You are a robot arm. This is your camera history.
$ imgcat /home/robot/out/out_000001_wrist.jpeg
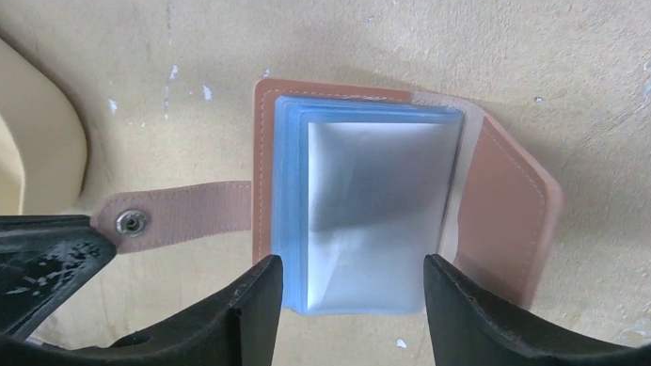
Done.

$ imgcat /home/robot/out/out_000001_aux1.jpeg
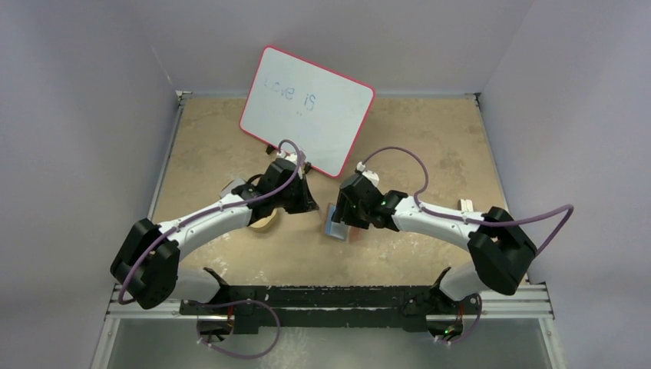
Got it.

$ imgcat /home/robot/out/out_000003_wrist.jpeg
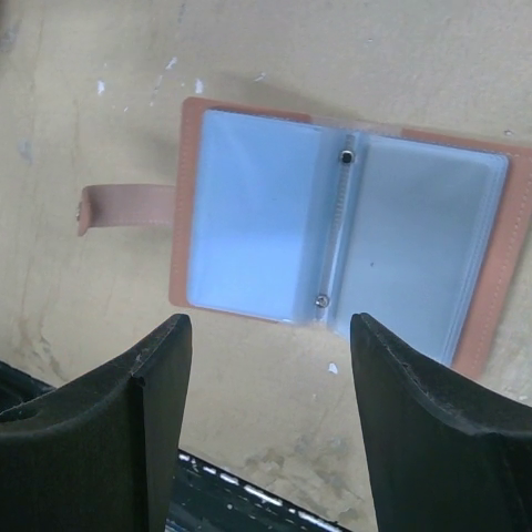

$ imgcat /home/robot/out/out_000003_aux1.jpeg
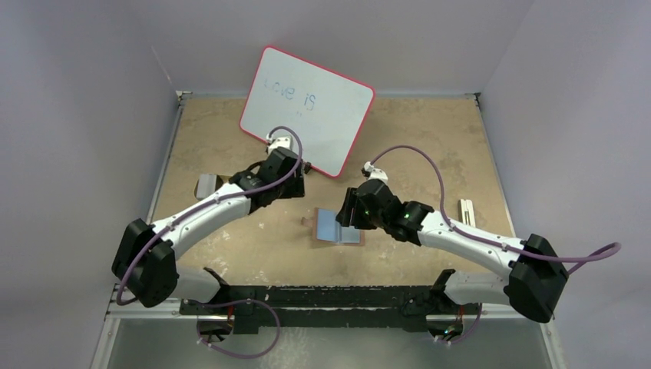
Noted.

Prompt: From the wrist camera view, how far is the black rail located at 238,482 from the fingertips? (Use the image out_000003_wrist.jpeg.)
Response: Something like 19.6 cm.

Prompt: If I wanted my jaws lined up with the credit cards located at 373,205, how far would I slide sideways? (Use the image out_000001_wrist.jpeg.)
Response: Best guess: 0.8 cm right.

